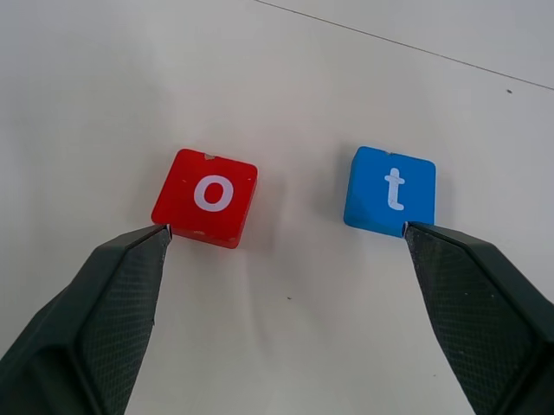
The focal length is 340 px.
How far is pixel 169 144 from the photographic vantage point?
15.4cm

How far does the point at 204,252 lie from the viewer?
13.3 centimetres

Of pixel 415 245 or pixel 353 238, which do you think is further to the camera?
pixel 353 238

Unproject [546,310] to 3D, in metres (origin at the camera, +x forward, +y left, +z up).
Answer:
(0.060, -0.049, -0.018)

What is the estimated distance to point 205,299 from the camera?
0.126 meters

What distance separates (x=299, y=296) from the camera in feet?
0.430

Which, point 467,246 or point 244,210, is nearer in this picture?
point 467,246

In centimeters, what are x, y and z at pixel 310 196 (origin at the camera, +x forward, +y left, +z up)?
(14.8, -1.6, 0.5)

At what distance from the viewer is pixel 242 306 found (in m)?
0.127

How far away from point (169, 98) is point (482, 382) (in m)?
0.161

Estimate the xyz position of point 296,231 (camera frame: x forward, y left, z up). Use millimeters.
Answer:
(142, -10, -10)

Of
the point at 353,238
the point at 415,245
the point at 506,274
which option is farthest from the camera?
the point at 353,238

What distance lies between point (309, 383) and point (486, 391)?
0.066 meters

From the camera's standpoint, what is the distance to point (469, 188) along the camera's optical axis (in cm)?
15.3

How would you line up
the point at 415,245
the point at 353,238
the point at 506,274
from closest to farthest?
the point at 506,274, the point at 415,245, the point at 353,238

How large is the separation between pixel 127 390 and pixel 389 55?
19.4 cm

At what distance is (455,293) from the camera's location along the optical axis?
0.077 m

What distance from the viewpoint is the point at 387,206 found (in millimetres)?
132

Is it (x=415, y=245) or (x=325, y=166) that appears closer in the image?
(x=415, y=245)

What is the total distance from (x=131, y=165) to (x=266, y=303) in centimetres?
8.3

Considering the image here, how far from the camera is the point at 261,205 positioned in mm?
144

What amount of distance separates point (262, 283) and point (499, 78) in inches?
6.81
